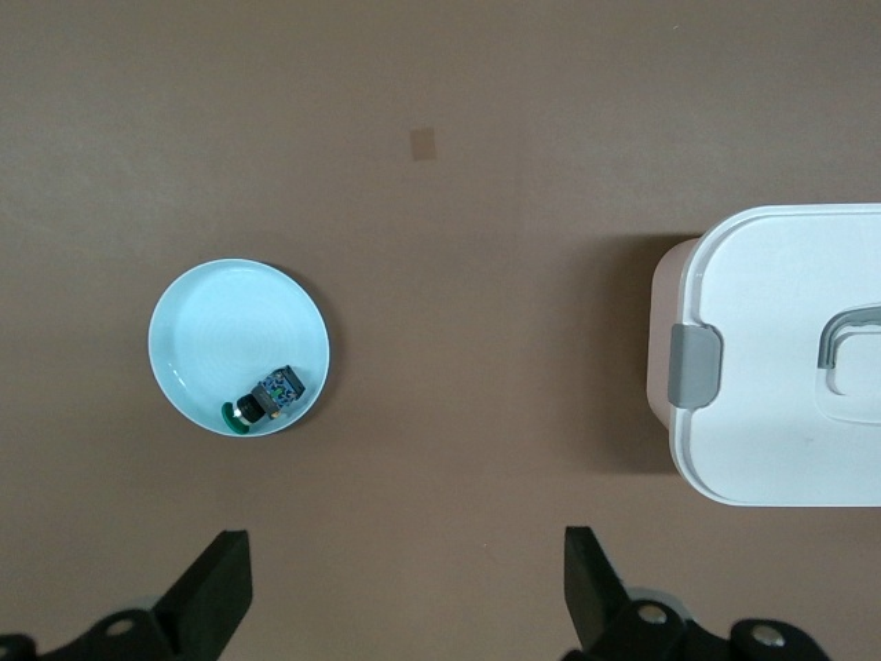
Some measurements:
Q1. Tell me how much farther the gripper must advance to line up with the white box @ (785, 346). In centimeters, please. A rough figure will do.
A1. 24

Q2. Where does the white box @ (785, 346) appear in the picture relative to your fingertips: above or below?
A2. above

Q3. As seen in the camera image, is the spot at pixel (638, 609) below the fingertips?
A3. yes

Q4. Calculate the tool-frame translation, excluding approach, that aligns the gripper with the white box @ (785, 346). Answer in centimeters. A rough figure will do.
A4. right by 27, up by 3

